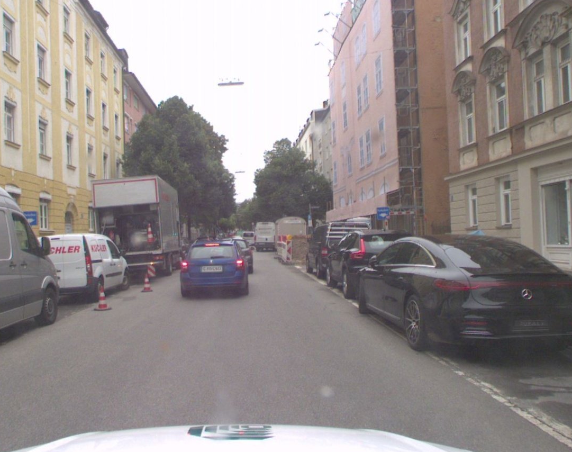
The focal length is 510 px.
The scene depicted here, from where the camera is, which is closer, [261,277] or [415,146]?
[261,277]

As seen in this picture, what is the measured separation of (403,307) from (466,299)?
1.32 meters

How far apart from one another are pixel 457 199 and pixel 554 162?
23.6 feet

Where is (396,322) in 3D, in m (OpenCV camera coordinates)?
(1.63, 1.45, 8.09)

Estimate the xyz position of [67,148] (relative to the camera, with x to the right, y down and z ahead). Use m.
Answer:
(-13.03, -4.53, 29.09)

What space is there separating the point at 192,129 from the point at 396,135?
16.4 m

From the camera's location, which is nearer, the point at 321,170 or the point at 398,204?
the point at 398,204

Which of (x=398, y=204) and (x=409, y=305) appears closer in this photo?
(x=409, y=305)

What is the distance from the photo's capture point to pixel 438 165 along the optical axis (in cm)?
2739

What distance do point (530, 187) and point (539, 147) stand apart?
4.92 feet

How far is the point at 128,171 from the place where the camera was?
36181mm

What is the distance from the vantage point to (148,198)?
18779mm

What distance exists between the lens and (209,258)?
12313 millimetres

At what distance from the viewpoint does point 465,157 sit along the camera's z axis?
22.5m

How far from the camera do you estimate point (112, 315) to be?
10.0m

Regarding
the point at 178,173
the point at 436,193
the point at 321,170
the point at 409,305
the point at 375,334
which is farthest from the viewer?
the point at 321,170

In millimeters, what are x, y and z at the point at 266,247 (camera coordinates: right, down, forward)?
(-2089, 1974, 48330)

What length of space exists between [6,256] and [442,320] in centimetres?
624

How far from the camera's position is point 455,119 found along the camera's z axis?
77.0 ft

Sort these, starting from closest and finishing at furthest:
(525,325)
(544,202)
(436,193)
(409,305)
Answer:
(525,325)
(409,305)
(544,202)
(436,193)

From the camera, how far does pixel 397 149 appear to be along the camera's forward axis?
27.3 m

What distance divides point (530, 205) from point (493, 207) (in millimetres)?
2606

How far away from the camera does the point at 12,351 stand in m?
6.89
